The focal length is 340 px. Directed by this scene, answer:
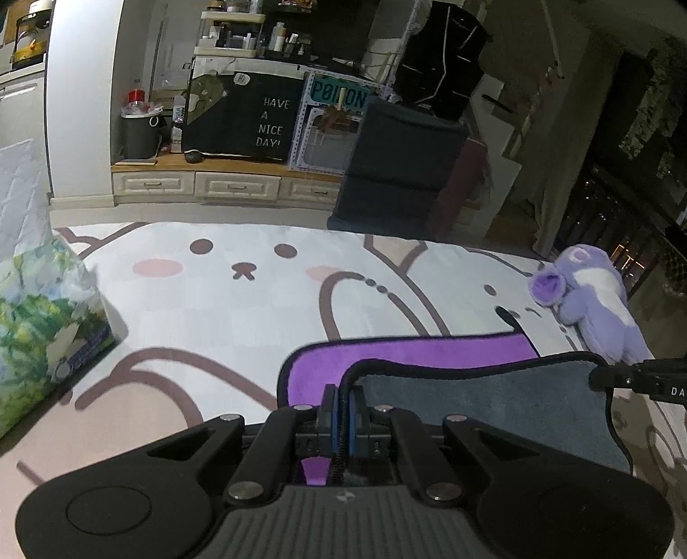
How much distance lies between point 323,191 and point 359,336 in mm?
1756

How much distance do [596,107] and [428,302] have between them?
3024 millimetres

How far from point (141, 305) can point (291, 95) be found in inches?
66.50

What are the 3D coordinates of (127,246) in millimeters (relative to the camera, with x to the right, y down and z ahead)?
(-220, -39, 292)

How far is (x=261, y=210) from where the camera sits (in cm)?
187.7

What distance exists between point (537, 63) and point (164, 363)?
2.493 meters

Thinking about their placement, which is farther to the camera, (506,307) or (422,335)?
(506,307)

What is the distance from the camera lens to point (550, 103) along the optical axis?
7.255 ft

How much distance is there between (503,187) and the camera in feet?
7.303

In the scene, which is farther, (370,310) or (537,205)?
(537,205)

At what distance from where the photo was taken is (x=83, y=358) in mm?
177

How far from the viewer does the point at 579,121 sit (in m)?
2.139

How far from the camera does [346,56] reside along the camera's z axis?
179.2 cm

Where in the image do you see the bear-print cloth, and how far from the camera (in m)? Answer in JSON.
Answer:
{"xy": [256, 301], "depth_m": 0.283}

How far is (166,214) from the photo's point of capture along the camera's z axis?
164.6cm

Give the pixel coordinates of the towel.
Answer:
(481, 400)

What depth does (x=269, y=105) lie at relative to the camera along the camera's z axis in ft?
5.282

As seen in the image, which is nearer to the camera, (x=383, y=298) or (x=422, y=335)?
(x=422, y=335)

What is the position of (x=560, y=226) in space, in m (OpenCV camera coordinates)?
(1.998, -0.540, 2.620)
